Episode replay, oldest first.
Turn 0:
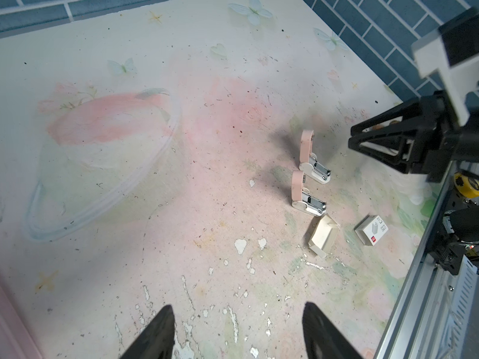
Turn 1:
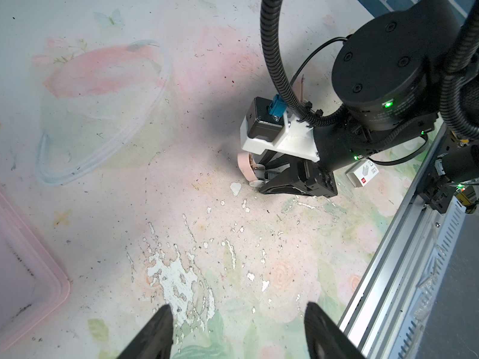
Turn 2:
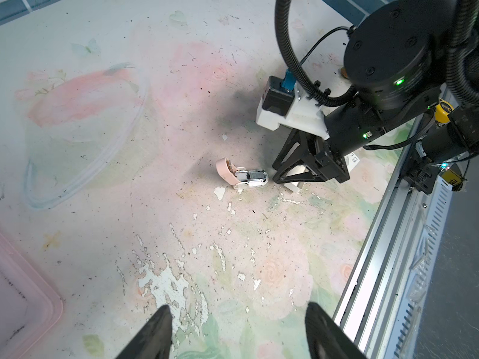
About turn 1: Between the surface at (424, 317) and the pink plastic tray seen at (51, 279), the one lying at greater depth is the surface at (424, 317).
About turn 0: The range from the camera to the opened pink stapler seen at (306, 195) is 13.1in.
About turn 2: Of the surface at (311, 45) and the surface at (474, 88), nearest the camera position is the surface at (474, 88).
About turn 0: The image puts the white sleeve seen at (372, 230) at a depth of 13.9in.
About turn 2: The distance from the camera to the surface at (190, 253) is 11.2in.
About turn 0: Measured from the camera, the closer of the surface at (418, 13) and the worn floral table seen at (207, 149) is the worn floral table seen at (207, 149).
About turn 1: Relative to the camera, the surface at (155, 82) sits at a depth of 13.6in.
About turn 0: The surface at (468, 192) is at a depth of 18.7in.
